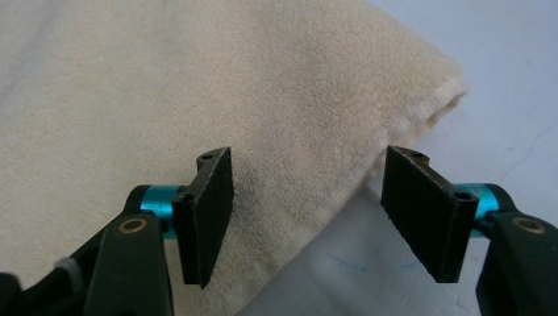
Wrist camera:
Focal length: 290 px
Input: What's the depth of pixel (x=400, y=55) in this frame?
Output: Approximately 10.2 cm.
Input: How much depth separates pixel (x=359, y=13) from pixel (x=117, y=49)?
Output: That's about 3.0 cm.
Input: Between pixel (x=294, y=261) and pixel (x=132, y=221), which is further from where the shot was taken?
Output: The more distant is pixel (x=294, y=261).
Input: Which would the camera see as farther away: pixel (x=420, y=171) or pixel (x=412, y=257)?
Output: My answer is pixel (x=412, y=257).
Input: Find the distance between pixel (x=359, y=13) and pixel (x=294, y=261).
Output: They're about 9.7 cm apart.
